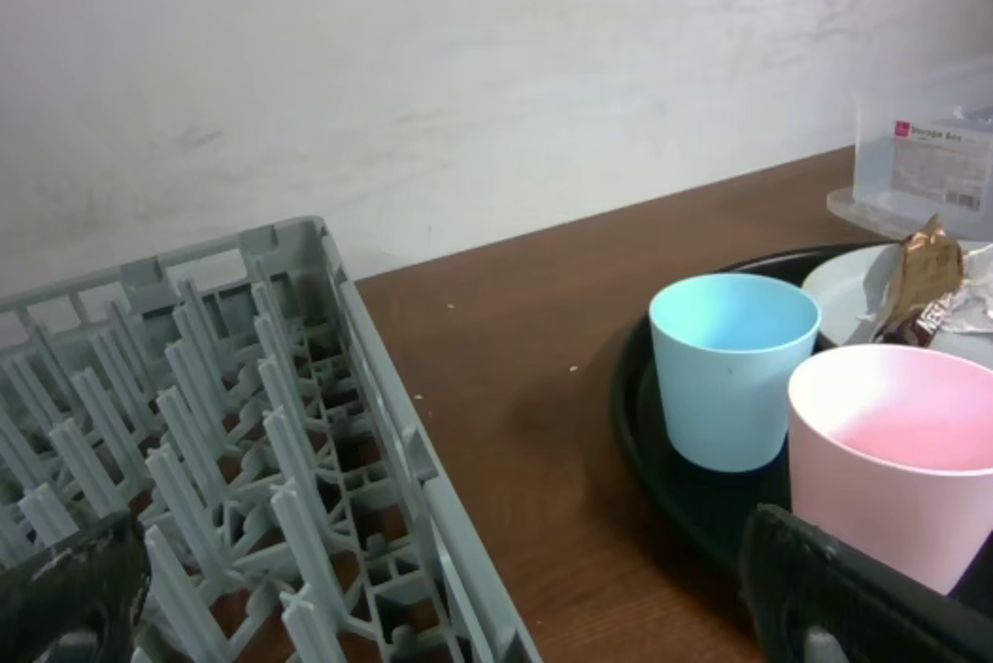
the shallow tray at (x=708, y=501) fingertip range: 254 mm.
gripper proximity winner the pale plate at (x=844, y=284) vs the light blue cup at (x=735, y=322): The light blue cup.
fingertip-to-pink cup at (x=920, y=429) lateral offset: 193 mm right.
